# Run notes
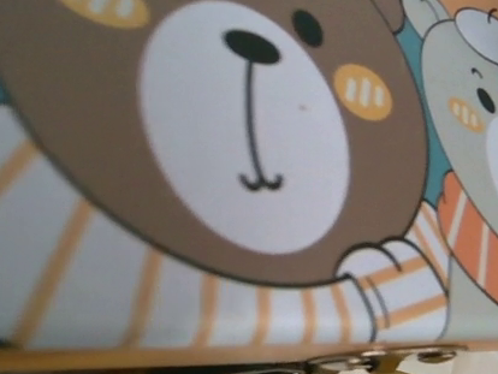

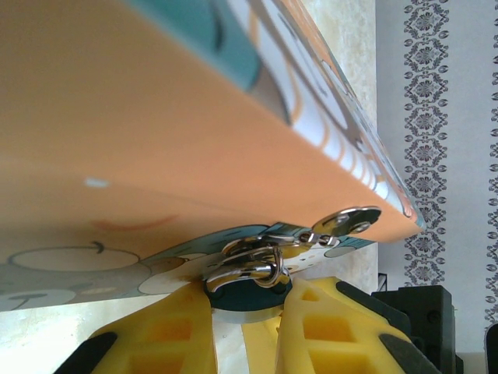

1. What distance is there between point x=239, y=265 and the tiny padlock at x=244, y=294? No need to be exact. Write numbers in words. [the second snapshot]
eleven millimetres
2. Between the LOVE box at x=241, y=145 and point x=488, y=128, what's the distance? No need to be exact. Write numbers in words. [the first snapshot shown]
forty-one millimetres
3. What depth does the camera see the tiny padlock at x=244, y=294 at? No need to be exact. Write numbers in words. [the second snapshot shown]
eighty-two millimetres
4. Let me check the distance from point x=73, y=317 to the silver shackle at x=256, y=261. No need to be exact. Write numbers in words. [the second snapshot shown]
one hundred one millimetres
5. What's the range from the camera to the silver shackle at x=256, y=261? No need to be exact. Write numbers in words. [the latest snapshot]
seventy-six millimetres
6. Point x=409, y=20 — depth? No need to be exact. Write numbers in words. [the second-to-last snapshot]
sixty-four millimetres
